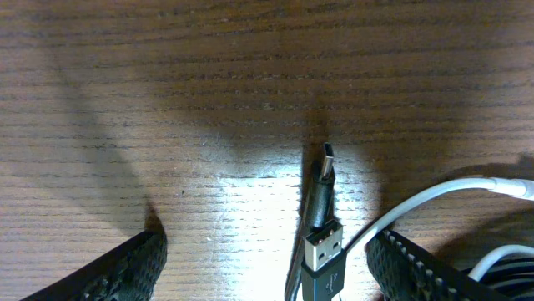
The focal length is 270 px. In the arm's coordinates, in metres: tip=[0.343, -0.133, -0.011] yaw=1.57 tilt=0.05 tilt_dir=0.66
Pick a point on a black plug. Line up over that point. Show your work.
Black plug: at (322, 251)
Going straight down, the gripper lands at: (266, 243)
Offset right in the image ≈ 0.018 m
Offset up in the image ≈ 0.008 m (measured in the arm's xy plane; from this camera angle, the point appears below the landing spot)
Image right, in the arm's axes = (cos(yaw), sin(yaw)) = (cos(1.57), sin(1.57)) = (0.001, 1.000)
Image up, in the arm's axes = (-sin(yaw), cos(yaw)) = (-1.000, 0.001)
Move = offset right × image right + offset up × image up = 0.018 × (0.001, 1.000) + 0.008 × (-1.000, 0.001) = (-0.008, 0.018) m
Goal = tip + move = (0.343, -0.133) + (-0.008, 0.018) = (0.335, -0.115) m
Length of the move = √((-0.008)² + 0.018²) = 0.01970 m
Lined up before the move (within 0.02 m)? 0.01970 < 0.02, so yes
